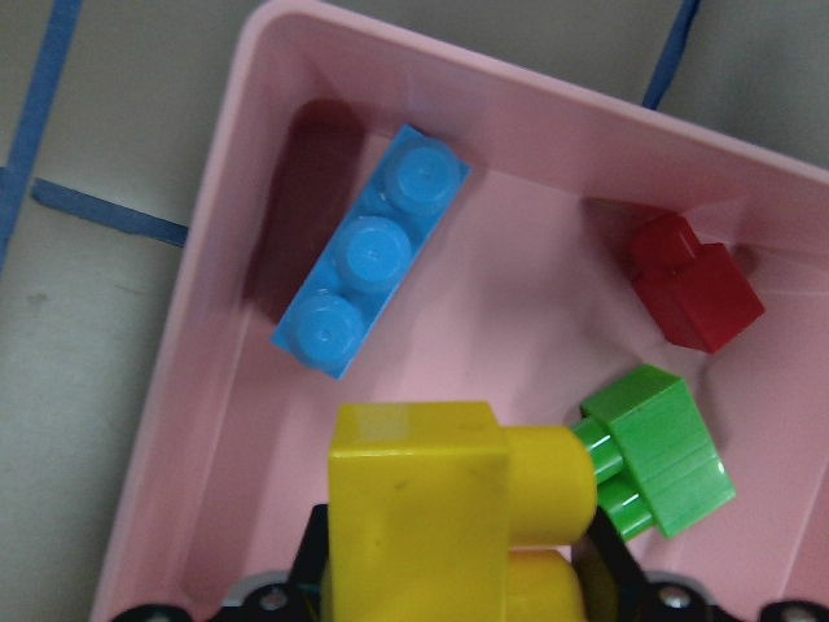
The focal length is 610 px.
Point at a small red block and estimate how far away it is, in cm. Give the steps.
Location: (689, 284)
Edge pixels: (649, 222), (728, 341)
Size in the image = √((728 − 649)² + (341 − 222)²) = 143 px
Physical size ≈ 5.9 cm
Distance = focal length × physical size ÷ size in the image = 610 × 5.9 ÷ 143 = 25.2 cm
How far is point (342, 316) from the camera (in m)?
0.21
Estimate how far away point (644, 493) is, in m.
0.25
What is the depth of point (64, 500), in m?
0.27
